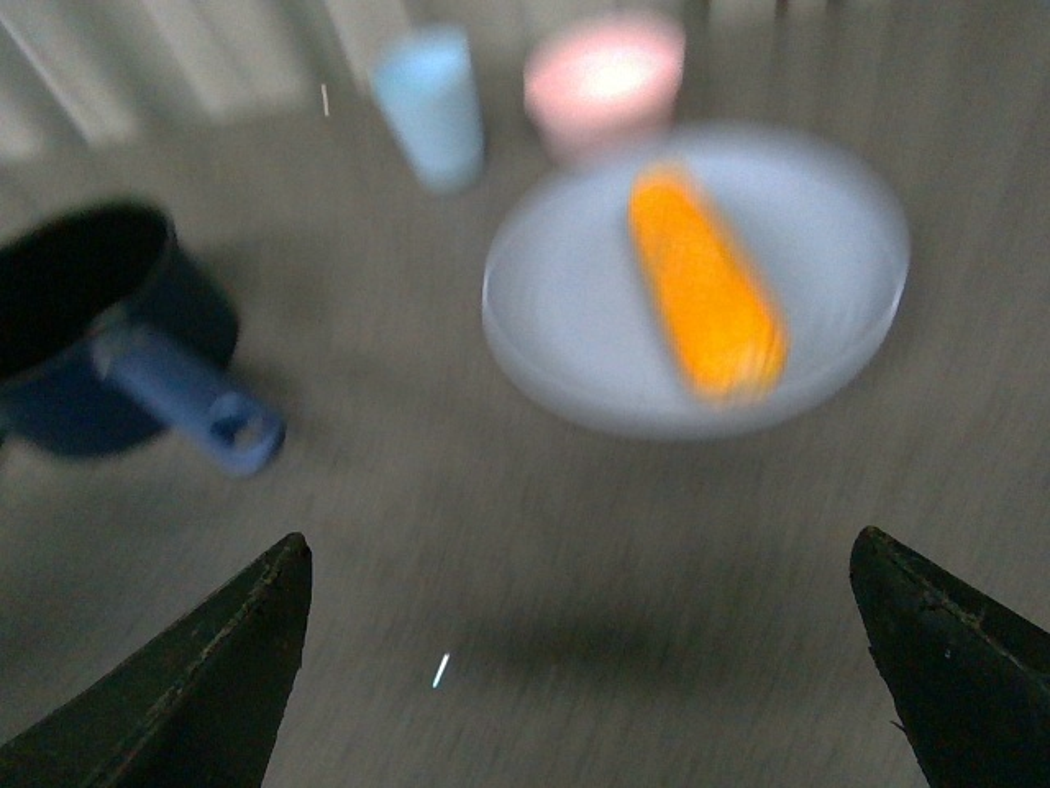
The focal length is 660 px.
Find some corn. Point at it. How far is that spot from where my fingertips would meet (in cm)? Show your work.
Where the fingertips would meet: at (576, 548), depth ≈ 10.0 cm
Corn: at (706, 288), depth ≈ 31.4 cm
Forward = object depth - fingertip depth = 31.4 - 10.0 = 21.4 cm
Right of the fingertips ≈ 7.9 cm
Down from the fingertips ≈ -7.7 cm
Distance = sqrt(forward^2 + right^2 + down^2) = sqrt(21.4^2 + 7.9^2 + (-7.7)^2) = 24.1 cm
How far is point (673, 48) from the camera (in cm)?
55.9
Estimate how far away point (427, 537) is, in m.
0.315
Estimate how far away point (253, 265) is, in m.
0.495
